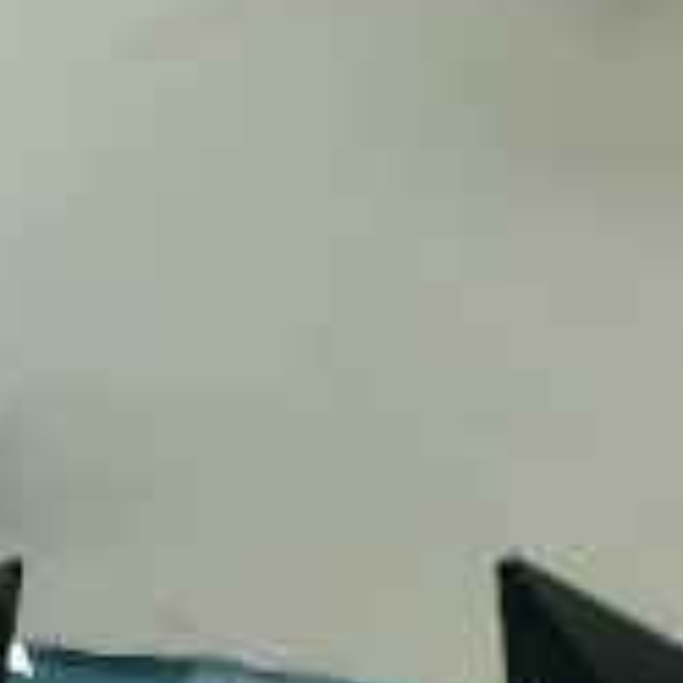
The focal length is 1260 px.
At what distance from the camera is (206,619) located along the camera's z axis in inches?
15.20

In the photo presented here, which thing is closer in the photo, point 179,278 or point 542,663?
point 542,663

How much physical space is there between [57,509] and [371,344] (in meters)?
0.172

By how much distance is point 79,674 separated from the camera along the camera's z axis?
445 mm

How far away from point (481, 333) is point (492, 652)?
0.081 metres

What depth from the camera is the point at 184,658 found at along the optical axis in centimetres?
40.1

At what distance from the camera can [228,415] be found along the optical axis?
1.146 feet

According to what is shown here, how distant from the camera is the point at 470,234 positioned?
27.3 cm

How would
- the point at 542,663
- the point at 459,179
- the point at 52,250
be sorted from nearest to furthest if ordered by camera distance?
1. the point at 542,663
2. the point at 459,179
3. the point at 52,250

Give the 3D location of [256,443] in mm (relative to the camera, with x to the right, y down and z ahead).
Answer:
(-23, 28, 345)

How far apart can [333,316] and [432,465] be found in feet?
0.142

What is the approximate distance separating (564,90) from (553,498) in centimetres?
8.8

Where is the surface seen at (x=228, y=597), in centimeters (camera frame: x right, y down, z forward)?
(-3.4, 7.7, 37.5)

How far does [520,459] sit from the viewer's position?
0.926 ft

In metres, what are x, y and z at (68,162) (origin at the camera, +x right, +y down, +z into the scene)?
(-0.080, -0.052, 0.364)

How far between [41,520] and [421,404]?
0.634ft

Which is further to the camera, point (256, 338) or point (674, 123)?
point (256, 338)

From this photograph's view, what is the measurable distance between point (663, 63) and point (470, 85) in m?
0.043

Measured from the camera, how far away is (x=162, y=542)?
391 millimetres

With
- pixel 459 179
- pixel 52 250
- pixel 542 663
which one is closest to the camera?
pixel 542 663

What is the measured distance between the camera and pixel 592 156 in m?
0.247

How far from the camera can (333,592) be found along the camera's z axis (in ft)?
1.118
